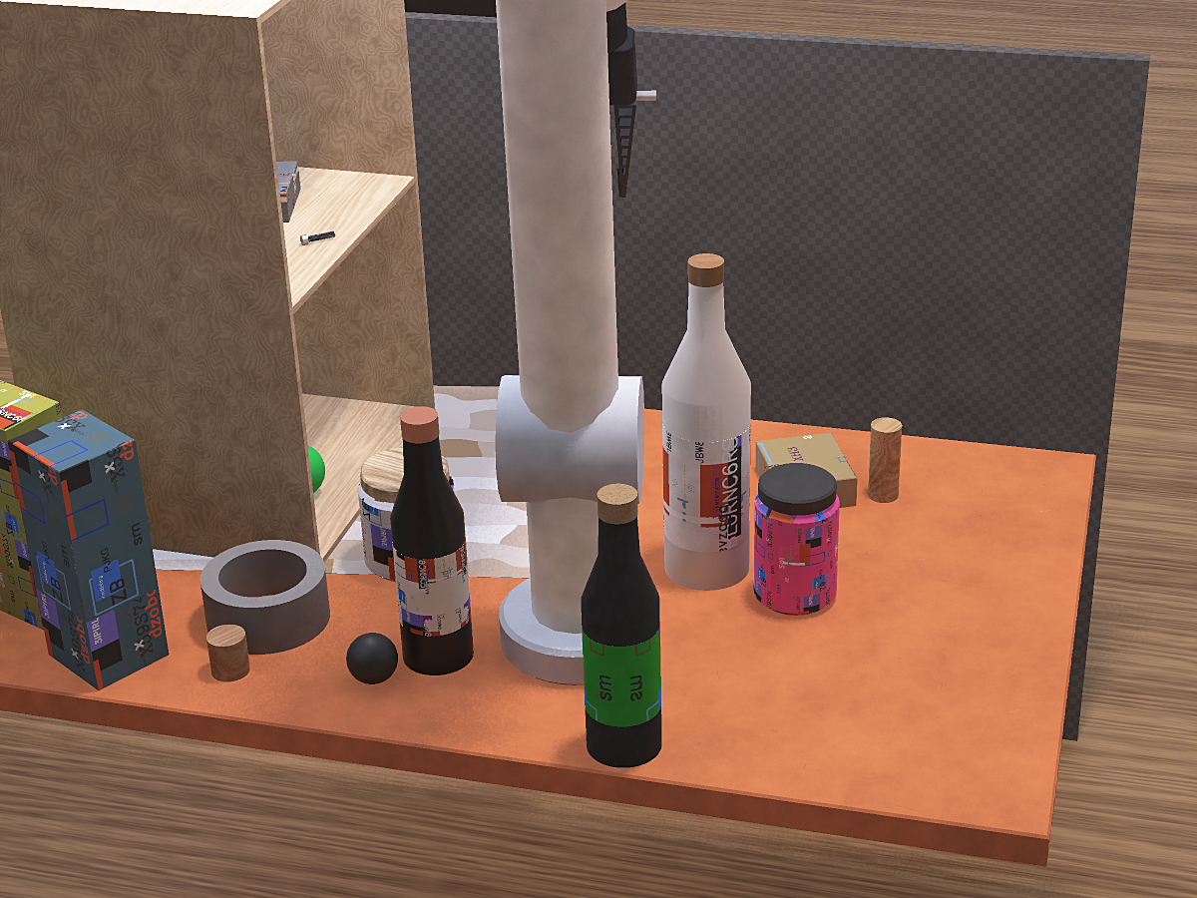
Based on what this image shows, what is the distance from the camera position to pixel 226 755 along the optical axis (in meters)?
2.646

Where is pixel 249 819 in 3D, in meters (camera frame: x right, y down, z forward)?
(-0.424, 0.451, 2.535)

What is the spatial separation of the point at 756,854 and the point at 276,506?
2.852 ft

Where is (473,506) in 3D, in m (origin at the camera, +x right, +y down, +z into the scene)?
(-0.119, 0.054, 1.976)

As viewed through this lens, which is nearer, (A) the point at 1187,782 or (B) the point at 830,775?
(B) the point at 830,775

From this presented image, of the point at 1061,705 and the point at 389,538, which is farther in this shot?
the point at 389,538

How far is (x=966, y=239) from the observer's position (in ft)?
7.658

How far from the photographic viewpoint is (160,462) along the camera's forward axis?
6.147ft

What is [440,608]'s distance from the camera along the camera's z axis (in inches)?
67.25

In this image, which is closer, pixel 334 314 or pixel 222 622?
pixel 222 622

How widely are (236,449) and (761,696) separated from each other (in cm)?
51.5

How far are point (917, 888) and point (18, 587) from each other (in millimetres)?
1117

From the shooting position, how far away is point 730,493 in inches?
70.74

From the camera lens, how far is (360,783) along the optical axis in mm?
2589

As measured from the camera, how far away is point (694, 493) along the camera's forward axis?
179.3 centimetres

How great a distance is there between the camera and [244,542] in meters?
1.892

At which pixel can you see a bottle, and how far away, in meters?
[706,443], 1.767 meters

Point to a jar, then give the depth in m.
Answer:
[796,539], 1.757 m

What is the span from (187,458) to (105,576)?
0.635 ft
